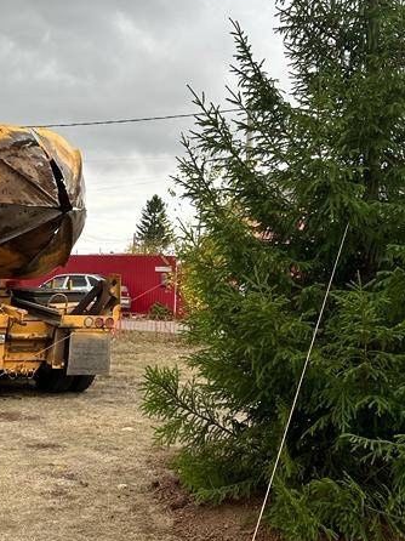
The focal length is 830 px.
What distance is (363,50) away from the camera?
572cm

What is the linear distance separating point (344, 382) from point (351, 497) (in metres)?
0.72

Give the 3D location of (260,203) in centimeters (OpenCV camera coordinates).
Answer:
(40, -47, 581)

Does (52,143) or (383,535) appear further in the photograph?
(52,143)

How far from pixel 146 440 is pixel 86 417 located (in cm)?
163

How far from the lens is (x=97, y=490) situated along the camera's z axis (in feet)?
23.6

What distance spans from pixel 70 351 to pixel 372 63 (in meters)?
7.36

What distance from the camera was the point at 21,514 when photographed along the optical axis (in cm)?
638

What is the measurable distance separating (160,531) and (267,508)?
2.47 ft

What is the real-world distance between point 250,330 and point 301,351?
0.34m

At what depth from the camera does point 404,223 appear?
5394mm

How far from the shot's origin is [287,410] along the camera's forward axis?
18.2 ft

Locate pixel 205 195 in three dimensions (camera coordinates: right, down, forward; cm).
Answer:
(2, -52, 579)

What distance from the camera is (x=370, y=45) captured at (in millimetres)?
5632

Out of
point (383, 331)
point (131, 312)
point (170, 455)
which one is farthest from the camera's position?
point (131, 312)

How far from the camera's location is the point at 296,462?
5688mm

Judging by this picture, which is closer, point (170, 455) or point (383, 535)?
point (383, 535)

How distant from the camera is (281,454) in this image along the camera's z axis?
5596 mm

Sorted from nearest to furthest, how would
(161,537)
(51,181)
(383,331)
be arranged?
(383,331), (161,537), (51,181)

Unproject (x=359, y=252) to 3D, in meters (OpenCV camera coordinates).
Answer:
(1.06, -0.13, 5.69)

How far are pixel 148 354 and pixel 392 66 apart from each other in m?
14.7

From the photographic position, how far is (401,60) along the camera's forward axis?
5532 millimetres
